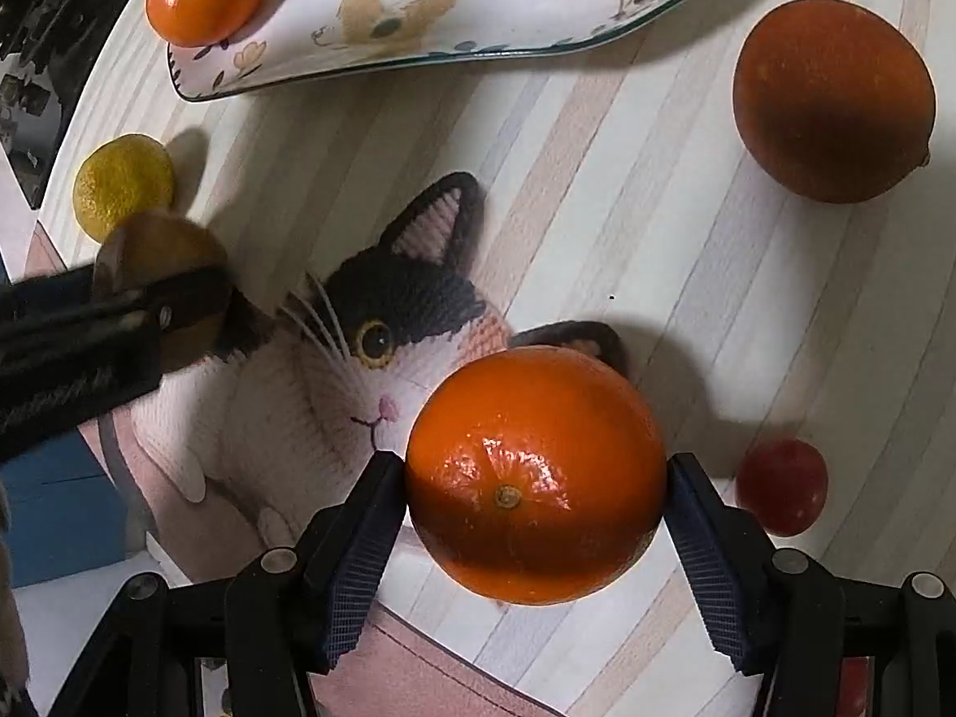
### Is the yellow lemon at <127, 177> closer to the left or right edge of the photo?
left

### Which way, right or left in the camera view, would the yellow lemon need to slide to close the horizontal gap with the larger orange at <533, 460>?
right

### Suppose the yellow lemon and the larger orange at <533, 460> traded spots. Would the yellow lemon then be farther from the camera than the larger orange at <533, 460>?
no

